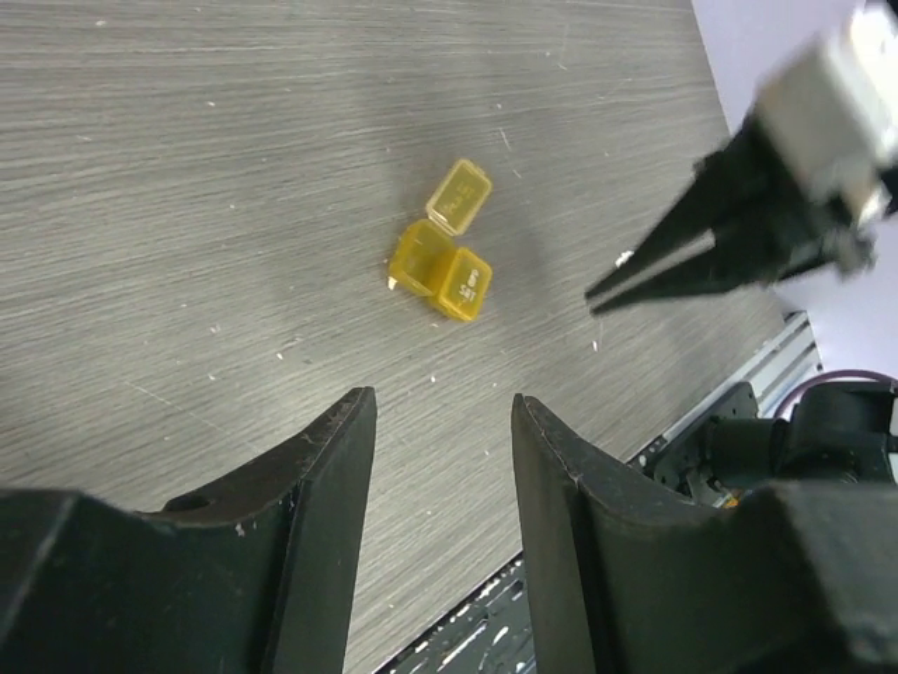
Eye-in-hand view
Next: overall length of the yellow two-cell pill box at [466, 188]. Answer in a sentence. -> Measured along its longest side, the yellow two-cell pill box at [466, 188] is about 0.041 m.
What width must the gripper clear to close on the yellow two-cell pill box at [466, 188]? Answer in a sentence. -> In reality, the yellow two-cell pill box at [466, 188] is 0.028 m wide.
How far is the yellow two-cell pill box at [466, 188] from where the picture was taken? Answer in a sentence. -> In this image, the depth of the yellow two-cell pill box at [466, 188] is roughly 0.329 m.
